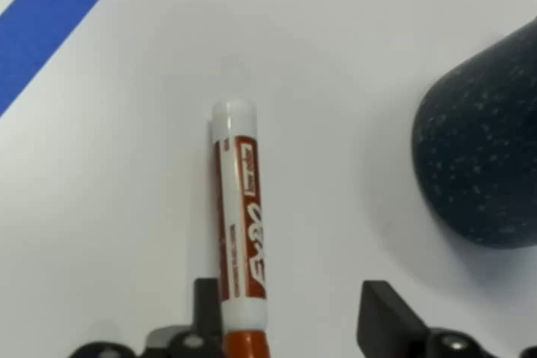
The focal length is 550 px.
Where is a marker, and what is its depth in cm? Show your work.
Location: (233, 112)
Opposite edges: (219, 250), (263, 247)
Size in pixels = sqrt((263 - 219)^2 + (250 - 247)^2) = 44 px
Physical size ≈ 1.6 cm
Depth = focal length * physical size / size in pixels = 550 * 1.6 / 44 = 20.0 cm
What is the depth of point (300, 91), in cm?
24.8
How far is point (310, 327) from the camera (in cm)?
23.2
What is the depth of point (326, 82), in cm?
25.3
